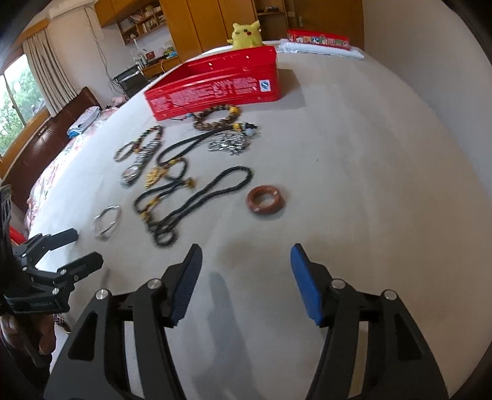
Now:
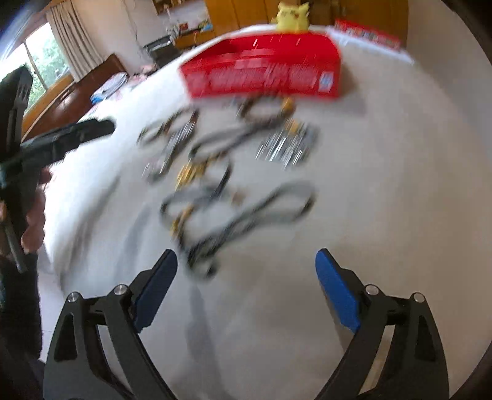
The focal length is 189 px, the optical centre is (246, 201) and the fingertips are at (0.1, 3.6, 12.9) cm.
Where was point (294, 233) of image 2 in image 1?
[236, 200]
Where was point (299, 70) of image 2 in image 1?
[240, 83]
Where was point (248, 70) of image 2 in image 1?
[200, 88]
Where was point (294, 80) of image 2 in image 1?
[238, 91]
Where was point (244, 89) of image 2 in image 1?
[199, 104]
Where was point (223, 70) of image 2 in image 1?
[180, 91]
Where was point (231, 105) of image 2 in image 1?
[189, 119]
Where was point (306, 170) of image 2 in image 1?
[247, 156]
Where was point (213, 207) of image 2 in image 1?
[173, 195]
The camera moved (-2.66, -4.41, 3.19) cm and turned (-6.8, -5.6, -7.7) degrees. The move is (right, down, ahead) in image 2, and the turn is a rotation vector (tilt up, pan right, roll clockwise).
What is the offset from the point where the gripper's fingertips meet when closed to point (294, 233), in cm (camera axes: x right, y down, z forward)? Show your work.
Same point in image 1: (236, 200)
Lens distortion: small
Corrected for the turn = (236, 200) rotated by (6.8, 5.6, 7.7) degrees = (256, 177)
Shift in y = 177 - 233 = -56 px
Pixels from centre = 177 - 201 = -24 px
Depth = (focal length * move down - pixels from centre * move ahead) / shift = (189 * (-4.41) - (-24) * 3.19) / (-56) = (-833.49 - (-76.56)) / (-56) = -756.93 / (-56) = 13.5 cm
Right of the camera = (x - centre x) * depth / focal length = (294 - 246) * 13.5 / 189 = 3.4 cm
Down from the camera = (y - centre y) * depth / focal length = (233 - 201) * 13.5 / 189 = 2.3 cm
From the fingertips = (right, down, depth) - fingertips = (3.4, 2.3, 13.5) - (0.1, 3.6, 12.9) = (3.3, -1.3, 0.6) cm
Between the fingers? maybe
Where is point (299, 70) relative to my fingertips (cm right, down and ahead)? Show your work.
Same point in image 1: (240, 83)
Lens distortion: too large to triangulate
Estimated depth: about 19.2 cm
Right of the camera: about 6.7 cm
Down from the camera: about -16.7 cm
From the fingertips = (right, down, depth) - fingertips = (6.7, -16.7, 19.2) - (0.1, 3.6, 12.9) = (6.6, -20.3, 6.3) cm
Between the fingers? no
